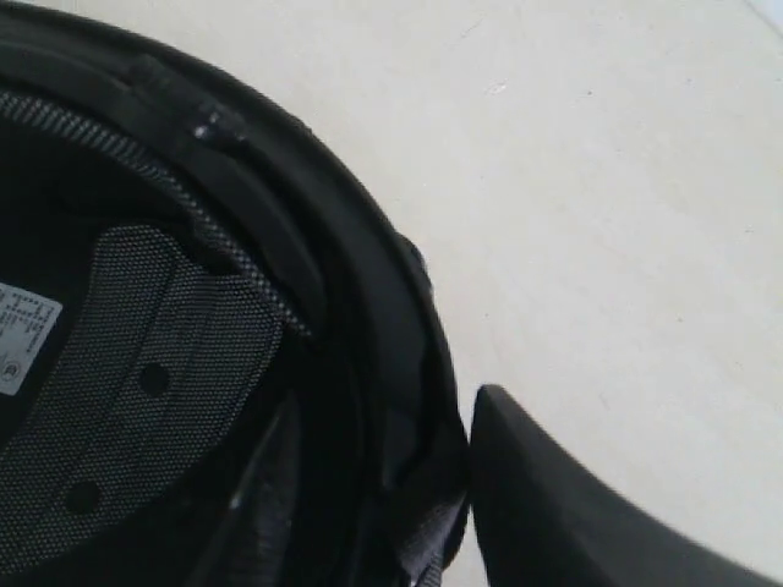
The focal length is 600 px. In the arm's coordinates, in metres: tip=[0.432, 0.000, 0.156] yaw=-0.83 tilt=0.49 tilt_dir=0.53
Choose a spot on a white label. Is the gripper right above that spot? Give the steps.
White label: at (23, 338)
Going straight down, the gripper lands at: (341, 376)
Offset right in the picture ≈ -0.120 m
Offset up in the picture ≈ 0.015 m
Picture right, in the arm's axes = (cos(yaw), sin(yaw)) = (cos(-0.83), sin(-0.83)) = (0.675, -0.738)
Picture up, in the arm's axes = (-sin(yaw), cos(yaw)) = (0.738, 0.675)
Move = offset right · picture right + offset up · picture up = -0.120 · (0.675, -0.738) + 0.015 · (0.738, 0.675) = (-0.070, 0.099) m
Target = tip + move = (0.432, 0.000) + (-0.070, 0.099) = (0.362, 0.099) m
Distance to move = √((-0.070)² + 0.099²) = 0.121 m
Lined up (within 0.02 m)? 0.121 ≥ 0.02, so no
